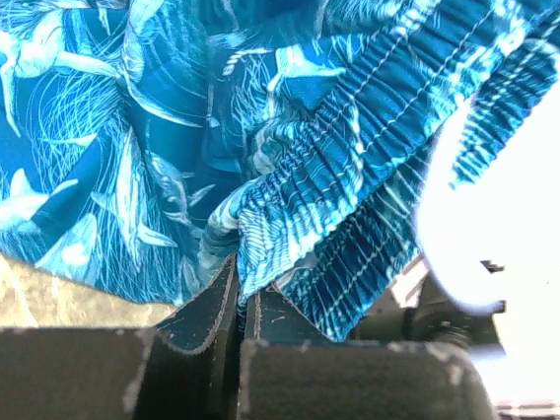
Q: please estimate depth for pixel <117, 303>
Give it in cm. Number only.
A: 25.3
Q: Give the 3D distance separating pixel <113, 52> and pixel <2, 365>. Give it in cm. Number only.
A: 28.4
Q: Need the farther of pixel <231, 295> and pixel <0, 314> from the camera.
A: pixel <0, 314>
